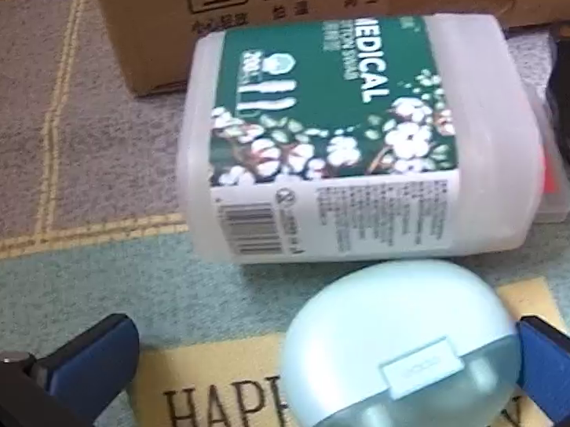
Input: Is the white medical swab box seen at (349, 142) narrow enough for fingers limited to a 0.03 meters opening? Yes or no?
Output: No
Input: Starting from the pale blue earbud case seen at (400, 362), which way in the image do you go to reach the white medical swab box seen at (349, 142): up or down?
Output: up
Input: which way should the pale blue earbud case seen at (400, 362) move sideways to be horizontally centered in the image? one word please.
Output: left
